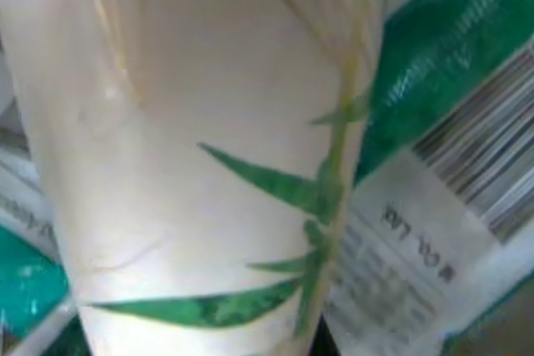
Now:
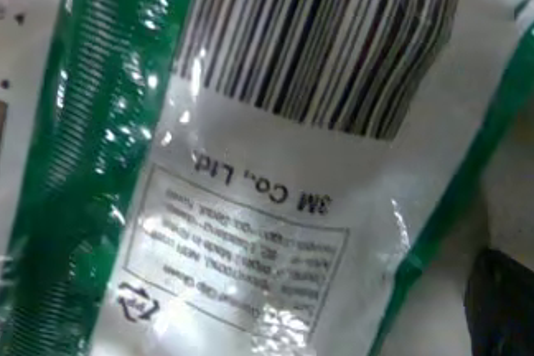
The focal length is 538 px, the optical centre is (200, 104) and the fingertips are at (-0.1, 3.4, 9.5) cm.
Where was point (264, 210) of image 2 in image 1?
[415, 267]
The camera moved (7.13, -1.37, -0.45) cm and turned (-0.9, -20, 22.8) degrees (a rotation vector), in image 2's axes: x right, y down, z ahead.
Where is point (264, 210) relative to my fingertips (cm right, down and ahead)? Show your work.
Match in image 1: (415, 267)
Lens distortion: small
With the camera's turn undone = (415, 267) rotated by (0.9, 20, -22.8) degrees = (738, 135)
Shift in x = 738 - 264 = 474 px
Pixels from centre = 738 - 200 = 538 px
Depth = (focal length × move right - pixels from centre × move ahead) / shift = (538 × 7.13 - 538 × (-0.45)) / 474 = (3835.94 - (-242.1)) / 474 = 4078.04 / 474 = 8.6 cm
Right of the camera = (x - centre x) × depth / focal length = (264 - 200) × 8.6 / 538 = 1.0 cm
Down from the camera = (y - centre y) × depth / focal length = (210 - 104) × 8.6 / 538 = 1.7 cm
From the fingertips = (right, down, depth) - fingertips = (1.0, 1.7, 8.6) - (-0.1, 3.4, 9.5) = (1.1, -1.7, -0.9) cm
Would closing now pinch that exact spot? no
